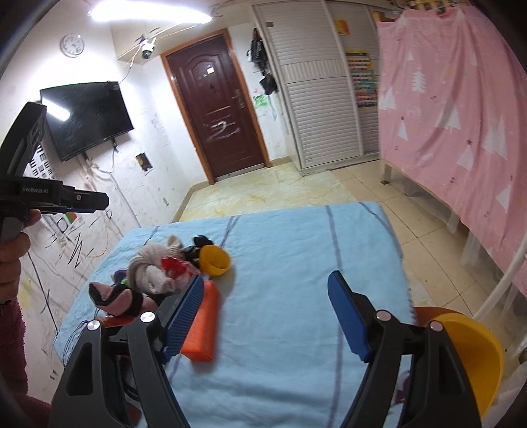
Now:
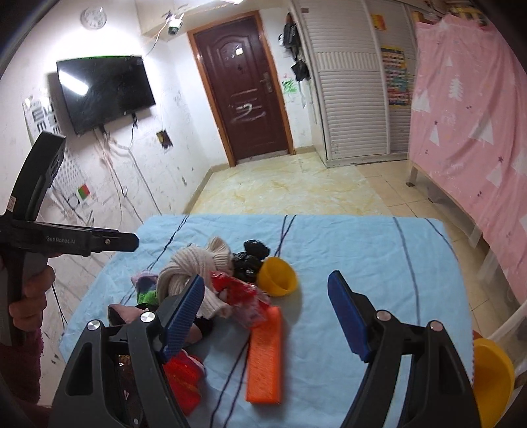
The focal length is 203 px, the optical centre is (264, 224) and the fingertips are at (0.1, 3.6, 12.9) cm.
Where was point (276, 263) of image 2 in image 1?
[212, 249]
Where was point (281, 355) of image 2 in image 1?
[214, 321]
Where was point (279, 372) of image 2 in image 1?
[211, 335]
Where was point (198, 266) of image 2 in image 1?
[155, 255]
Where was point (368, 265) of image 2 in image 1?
[295, 246]
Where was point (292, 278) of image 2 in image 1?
[227, 261]
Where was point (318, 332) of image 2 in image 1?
[245, 301]
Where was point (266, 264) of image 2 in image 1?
[203, 250]
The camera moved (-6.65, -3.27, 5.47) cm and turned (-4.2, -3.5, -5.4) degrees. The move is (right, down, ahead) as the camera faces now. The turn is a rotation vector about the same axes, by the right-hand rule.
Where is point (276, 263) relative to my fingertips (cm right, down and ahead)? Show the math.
Same point in image 1: (212, 249)
Lens distortion: small
Without the rotation = (212, 249) rotated by (4.2, 3.5, 5.4) degrees = (224, 229)
Parallax in x = 224 - 276 = -52 px
Pixels from centre = 224 - 264 = -40 px
Depth = (focal length * move right - pixels from centre * move ahead) / parallax = (203 * (-6.65) - (-40) * 5.47) / (-52) = (-1349.95 - (-218.8)) / (-52) = -1131.15 / (-52) = 21.8 cm
Right of the camera = (x - centre x) * depth / focal length = (276 - 264) * 21.8 / 203 = 1.3 cm
Down from the camera = (y - centre y) * depth / focal length = (263 - 224) * 21.8 / 203 = 4.2 cm
Offset = (right, down, depth) - fingertips = (1.3, 4.2, 21.8) - (0.1, 3.6, 12.9) = (1.2, 0.6, 8.9) cm
Would the fingertips close on that exact spot? no
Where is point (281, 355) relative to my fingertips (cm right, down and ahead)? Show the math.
Same point in image 1: (214, 321)
Lens distortion: too large to triangulate
Depth by eye ~ 14.4 cm
Right of the camera ~ 1.4 cm
Down from the camera ~ 11.0 cm
Offset = (right, down, depth) - fingertips = (1.4, 11.0, 14.4) - (0.1, 3.6, 12.9) = (1.3, 7.4, 1.5) cm
Would the fingertips close on that exact spot? no
